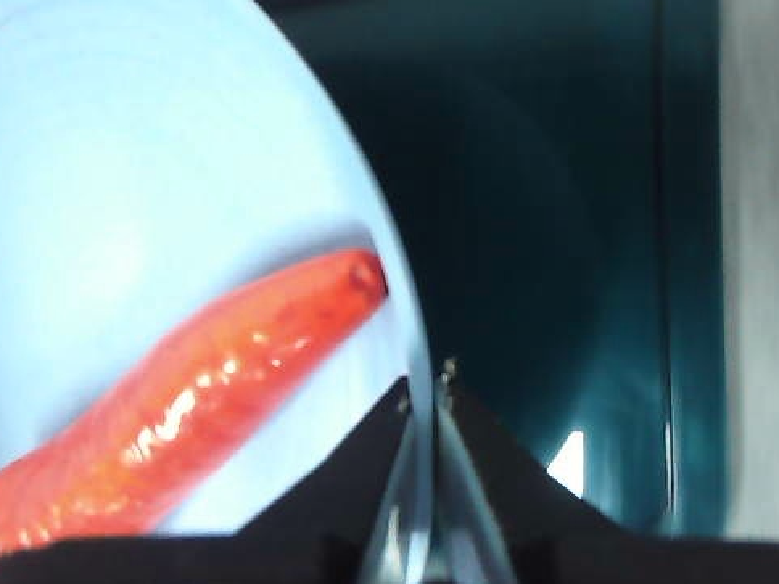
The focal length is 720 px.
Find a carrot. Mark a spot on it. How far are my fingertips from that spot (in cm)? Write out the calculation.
Where the fingertips would meet: at (432, 429), depth ≈ 12.3 cm
Carrot: at (111, 475), depth ≈ 16.0 cm
Ahead = object depth − fingertip depth = 16.0 − 12.3 = 3.7 cm
Right of the fingertips ≈ -7.0 cm
Down from the fingertips ≈ 1.9 cm
Total distance = √(ahead² + right² + down²) = √(3.7² + (-7.0)² + 1.9²) = 8.1 cm
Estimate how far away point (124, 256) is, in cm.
17.6
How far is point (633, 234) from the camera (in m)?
0.175
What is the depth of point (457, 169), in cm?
19.0
